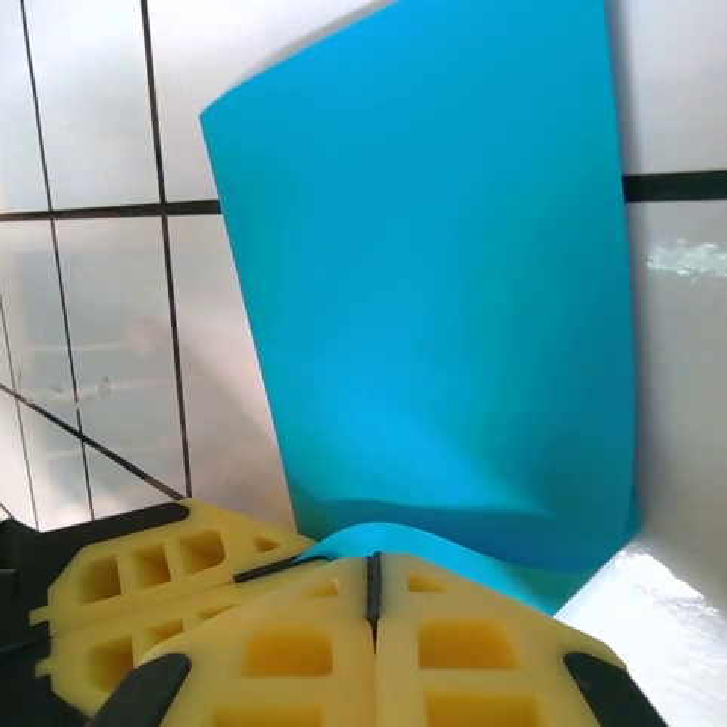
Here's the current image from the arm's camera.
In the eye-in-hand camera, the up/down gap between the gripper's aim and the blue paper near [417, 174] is 5.5 centimeters up.
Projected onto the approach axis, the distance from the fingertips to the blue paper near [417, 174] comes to 4.9 centimeters.
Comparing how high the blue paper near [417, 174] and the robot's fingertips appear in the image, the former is higher.
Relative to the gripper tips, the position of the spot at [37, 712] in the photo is lower.
